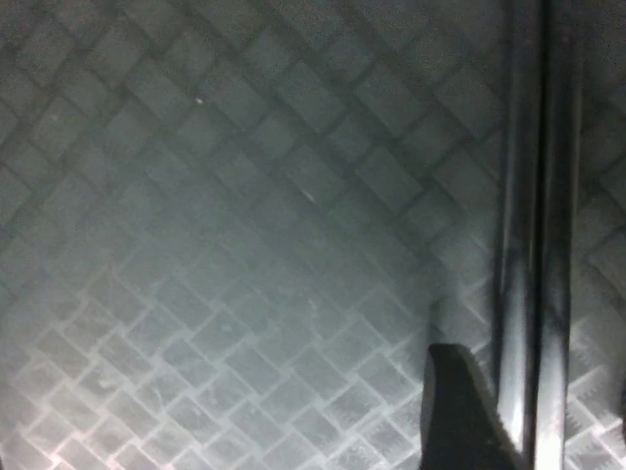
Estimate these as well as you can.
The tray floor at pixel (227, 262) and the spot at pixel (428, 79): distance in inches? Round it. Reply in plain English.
Around 2 inches, point to point.
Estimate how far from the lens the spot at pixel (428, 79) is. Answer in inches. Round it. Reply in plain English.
4 inches from the camera.
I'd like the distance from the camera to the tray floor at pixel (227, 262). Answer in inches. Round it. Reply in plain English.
It's about 5 inches away.
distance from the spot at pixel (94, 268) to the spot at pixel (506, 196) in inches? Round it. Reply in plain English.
I get 4 inches.
